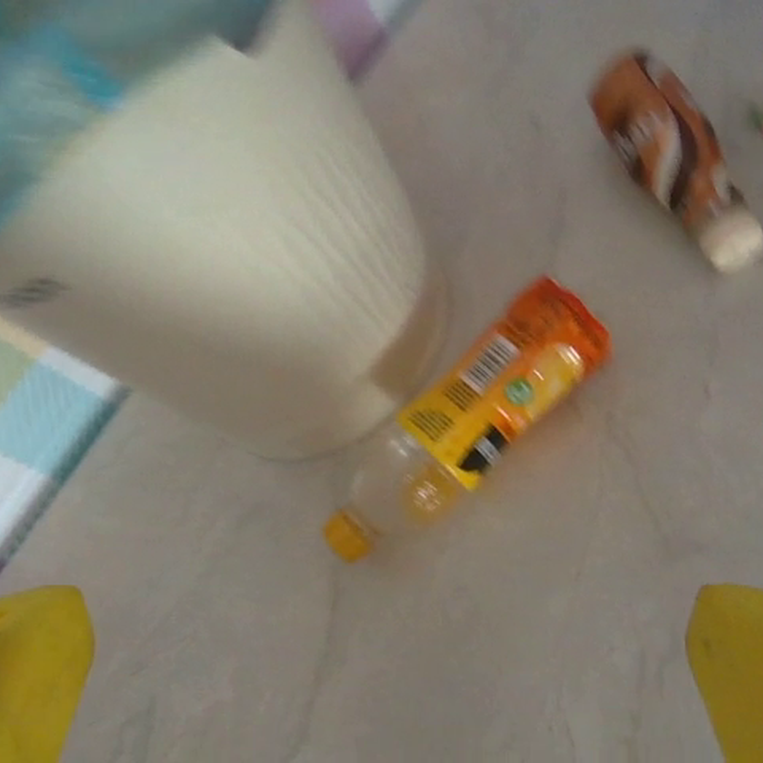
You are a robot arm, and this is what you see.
Is the statement 'the white cap at pixel <733, 239> is to the left of the gripper, as the camera sees it' false or true?
False
Turn the picture a quarter turn counterclockwise: would the white cap at pixel <733, 239> be above or below the bottle at pixel <528, 361>?
Above
Someone directly behind the camera, looking where it looks, wants to face the bottle at pixel <528, 361>. Should they turn left or right?
Right
